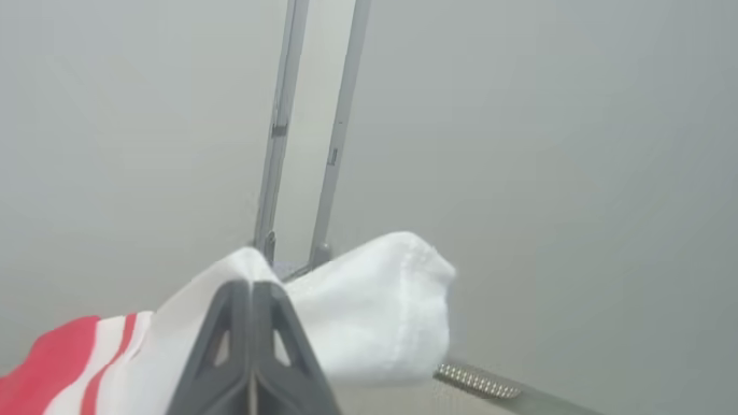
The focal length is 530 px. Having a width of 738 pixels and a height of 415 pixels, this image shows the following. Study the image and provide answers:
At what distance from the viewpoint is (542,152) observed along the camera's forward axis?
2.645 ft

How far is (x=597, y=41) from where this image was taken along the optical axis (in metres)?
0.770

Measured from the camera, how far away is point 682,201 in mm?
764

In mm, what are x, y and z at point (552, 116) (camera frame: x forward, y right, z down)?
(795, 245, -122)

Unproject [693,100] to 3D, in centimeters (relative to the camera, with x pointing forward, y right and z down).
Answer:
(74.9, 39.7, -13.0)

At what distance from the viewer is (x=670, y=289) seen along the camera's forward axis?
785mm

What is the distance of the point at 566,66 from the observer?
780 millimetres

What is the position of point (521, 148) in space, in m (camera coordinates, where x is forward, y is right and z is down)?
(0.813, 0.210, -0.081)

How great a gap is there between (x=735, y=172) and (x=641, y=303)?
0.653 ft

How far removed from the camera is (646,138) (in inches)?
30.18

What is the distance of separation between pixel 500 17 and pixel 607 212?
0.999 ft

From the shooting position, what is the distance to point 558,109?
79.1 centimetres

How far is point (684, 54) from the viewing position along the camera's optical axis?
74.8cm

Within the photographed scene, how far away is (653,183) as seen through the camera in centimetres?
77.0
